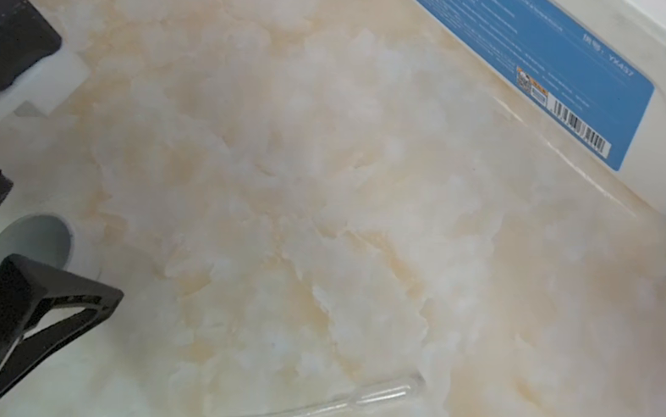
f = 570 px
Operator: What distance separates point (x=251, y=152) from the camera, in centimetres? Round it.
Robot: 39 centimeters
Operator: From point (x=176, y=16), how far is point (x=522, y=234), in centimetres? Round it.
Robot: 29 centimeters
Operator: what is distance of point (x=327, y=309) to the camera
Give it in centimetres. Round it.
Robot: 35 centimeters
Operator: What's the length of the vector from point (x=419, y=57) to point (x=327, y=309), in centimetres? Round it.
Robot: 17 centimeters
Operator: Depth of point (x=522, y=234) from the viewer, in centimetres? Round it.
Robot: 33 centimeters
